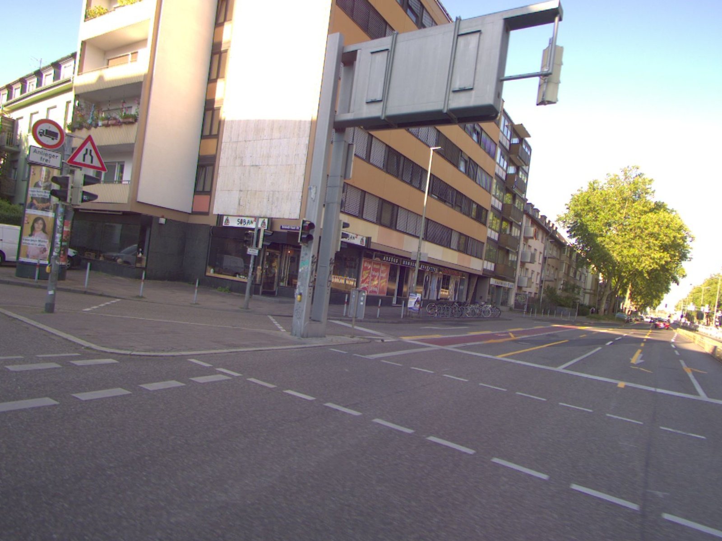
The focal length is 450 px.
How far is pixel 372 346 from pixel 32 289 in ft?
40.6

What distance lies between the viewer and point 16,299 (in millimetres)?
12295

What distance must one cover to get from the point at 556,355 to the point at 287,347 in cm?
963

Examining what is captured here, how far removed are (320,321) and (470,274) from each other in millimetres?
30079

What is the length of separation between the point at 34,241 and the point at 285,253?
9879 mm

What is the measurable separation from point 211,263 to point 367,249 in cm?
782

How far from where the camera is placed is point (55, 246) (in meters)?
17.2

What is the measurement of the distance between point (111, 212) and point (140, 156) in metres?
3.21

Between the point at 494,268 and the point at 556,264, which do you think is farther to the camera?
the point at 556,264

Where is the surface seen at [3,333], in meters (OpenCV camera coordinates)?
(-5.86, 1.00, 7.52)

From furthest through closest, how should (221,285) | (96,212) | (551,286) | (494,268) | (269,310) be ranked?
(551,286), (494,268), (96,212), (221,285), (269,310)

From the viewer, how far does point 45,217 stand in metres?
17.0

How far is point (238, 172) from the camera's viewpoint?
21669 millimetres

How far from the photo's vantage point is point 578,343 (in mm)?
20690

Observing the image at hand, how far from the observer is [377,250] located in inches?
959

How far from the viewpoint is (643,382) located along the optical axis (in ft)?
34.6

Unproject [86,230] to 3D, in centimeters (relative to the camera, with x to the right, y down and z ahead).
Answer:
(-1557, -219, 2605)

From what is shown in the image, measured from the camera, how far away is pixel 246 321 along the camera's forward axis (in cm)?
1393

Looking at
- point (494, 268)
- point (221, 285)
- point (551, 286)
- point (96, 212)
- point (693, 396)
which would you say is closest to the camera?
point (693, 396)

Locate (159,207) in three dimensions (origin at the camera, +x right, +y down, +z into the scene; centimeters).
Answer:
(-972, -294, 2202)

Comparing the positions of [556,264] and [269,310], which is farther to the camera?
[556,264]

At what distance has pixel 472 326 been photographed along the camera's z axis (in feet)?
77.9

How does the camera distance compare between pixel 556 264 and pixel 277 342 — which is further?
pixel 556 264
